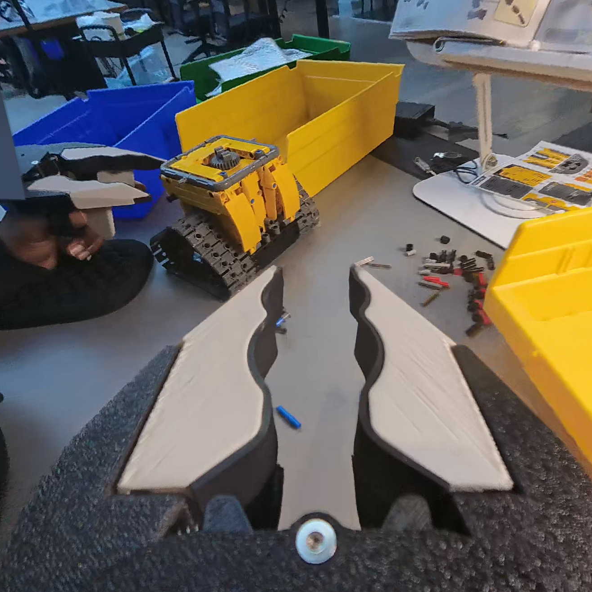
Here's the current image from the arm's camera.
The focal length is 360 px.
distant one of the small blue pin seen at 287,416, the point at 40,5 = point at 40,5
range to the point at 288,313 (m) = 0.332
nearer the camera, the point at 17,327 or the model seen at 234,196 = model seen at 234,196
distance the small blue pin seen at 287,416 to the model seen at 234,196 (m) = 0.198
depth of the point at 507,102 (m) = 2.394
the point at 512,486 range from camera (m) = 0.059
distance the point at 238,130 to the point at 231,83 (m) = 0.088
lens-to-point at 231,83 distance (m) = 0.629
